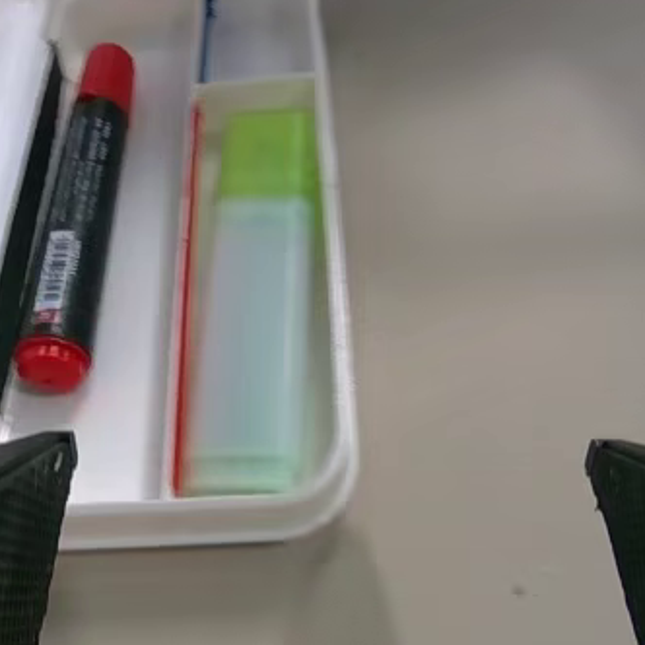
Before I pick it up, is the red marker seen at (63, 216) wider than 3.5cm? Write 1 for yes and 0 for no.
0

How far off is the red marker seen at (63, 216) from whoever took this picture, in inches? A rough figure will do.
Approx. 8in

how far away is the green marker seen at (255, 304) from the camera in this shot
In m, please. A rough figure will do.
Approx. 0.19m

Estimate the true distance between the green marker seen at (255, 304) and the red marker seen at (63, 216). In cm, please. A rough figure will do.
Approx. 6cm

